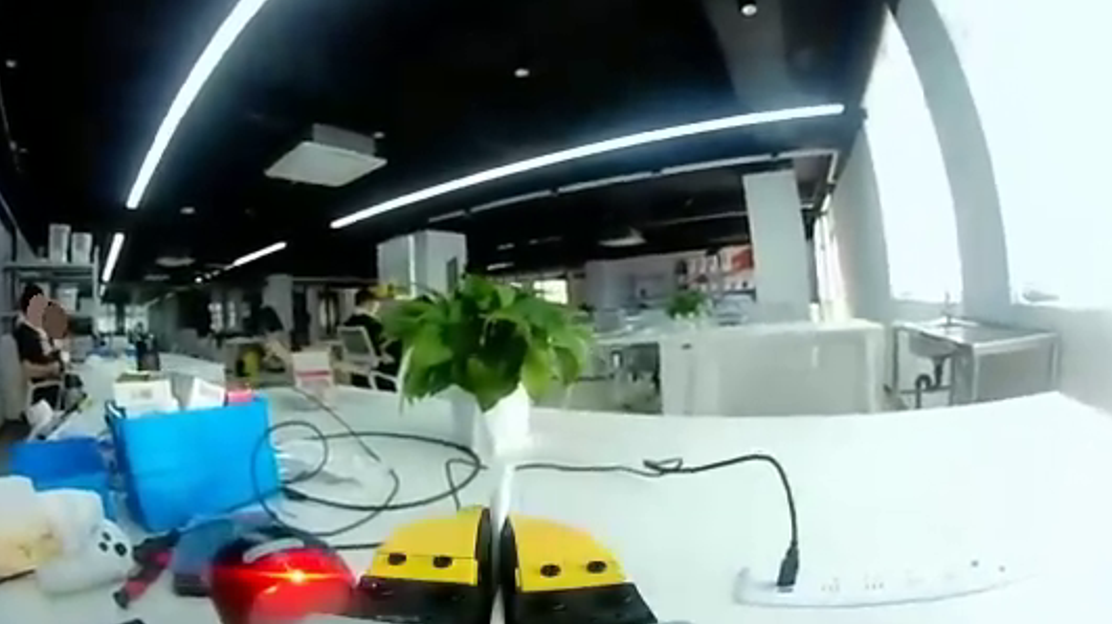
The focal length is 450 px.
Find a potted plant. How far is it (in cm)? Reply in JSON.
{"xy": [486, 344], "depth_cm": 69.3}
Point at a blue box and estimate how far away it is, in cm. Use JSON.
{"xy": [193, 463], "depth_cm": 40.9}
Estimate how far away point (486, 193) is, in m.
4.824
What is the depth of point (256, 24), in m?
1.964
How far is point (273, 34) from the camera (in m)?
2.107
